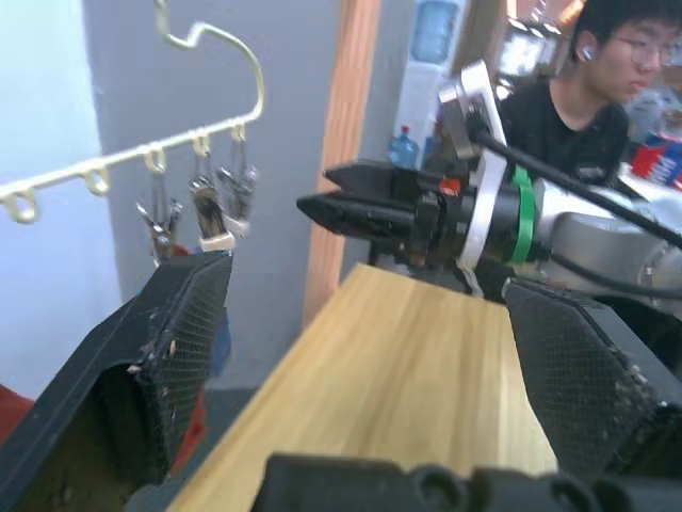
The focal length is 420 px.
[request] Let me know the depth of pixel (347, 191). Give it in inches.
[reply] 10.0 inches.
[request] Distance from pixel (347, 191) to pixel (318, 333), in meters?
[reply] 0.272 meters.
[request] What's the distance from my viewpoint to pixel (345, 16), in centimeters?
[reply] 45.6 centimeters.
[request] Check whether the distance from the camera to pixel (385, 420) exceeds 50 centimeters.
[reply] Nope.
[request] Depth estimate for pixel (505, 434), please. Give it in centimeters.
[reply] 39.6 centimeters.
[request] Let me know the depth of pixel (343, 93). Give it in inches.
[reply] 19.6 inches.
